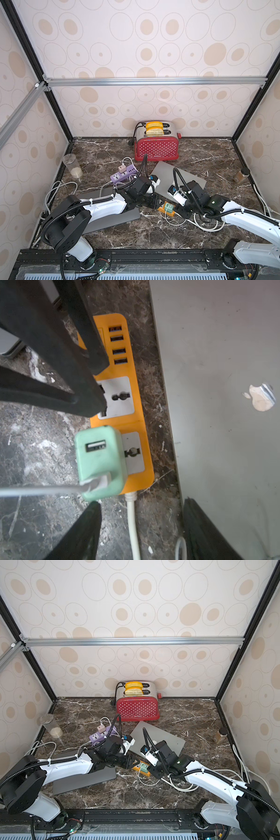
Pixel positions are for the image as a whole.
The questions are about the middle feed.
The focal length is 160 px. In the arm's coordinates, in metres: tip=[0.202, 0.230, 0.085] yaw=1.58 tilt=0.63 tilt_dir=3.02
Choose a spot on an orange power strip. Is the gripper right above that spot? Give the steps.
Orange power strip: pixel (137, 481)
Going straight down, the gripper lands at: (138, 488)
Gap right in the image ~ 0.000 m
Gap up in the image ~ 0.006 m
Image right, in the arm's axes = (cos(yaw), sin(yaw)) = (cos(1.58), sin(1.58)) = (-0.009, 1.000)
Image up, in the arm's axes = (-sin(yaw), cos(yaw)) = (-1.000, -0.009)
Move = gap right * image right + gap up * image up = 0.000 * (-0.009, 1.000) + 0.006 * (-1.000, -0.009) = (-0.006, 0.000) m
New position = tip + move = (0.202, 0.230) + (-0.006, 0.000) = (0.196, 0.230) m
Distance to move = sqrt((-0.006)**2 + 0.000**2) = 0.006 m
Lined up (within 0.02 m)? 0.006 < 0.02, so yes
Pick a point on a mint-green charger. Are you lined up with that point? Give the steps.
Mint-green charger: pixel (100, 459)
Going straight down, the gripper lands at: (138, 488)
Gap right in the image ~ -0.026 m
Gap up in the image ~ 0.027 m
Image right, in the arm's axes = (cos(yaw), sin(yaw)) = (cos(1.58), sin(1.58)) = (-0.009, 1.000)
Image up, in the arm's axes = (-sin(yaw), cos(yaw)) = (-1.000, -0.009)
Move = gap right * image right + gap up * image up = -0.026 * (-0.009, 1.000) + 0.027 * (-1.000, -0.009) = (-0.027, -0.026) m
New position = tip + move = (0.202, 0.230) + (-0.027, -0.026) = (0.175, 0.204) m
Distance to move = sqrt((-0.027)**2 + (-0.026)**2) = 0.037 m
Lined up (within 0.02 m)? 0.037 >= 0.02, so no
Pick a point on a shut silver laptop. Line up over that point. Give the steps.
Shut silver laptop: pixel (258, 449)
Going straight down, the gripper lands at: (138, 488)
Gap right in the image ~ 0.130 m
Gap up in the image ~ 0.032 m
Image right, in the arm's axes = (cos(yaw), sin(yaw)) = (cos(1.58), sin(1.58)) = (-0.009, 1.000)
Image up, in the arm's axes = (-sin(yaw), cos(yaw)) = (-1.000, -0.009)
Move = gap right * image right + gap up * image up = 0.130 * (-0.009, 1.000) + 0.032 * (-1.000, -0.009) = (-0.033, 0.130) m
New position = tip + move = (0.202, 0.230) + (-0.033, 0.130) = (0.169, 0.360) m
Distance to move = sqrt((-0.033)**2 + 0.130**2) = 0.134 m
Already lined up (within 0.02 m)? 0.134 >= 0.02, so no
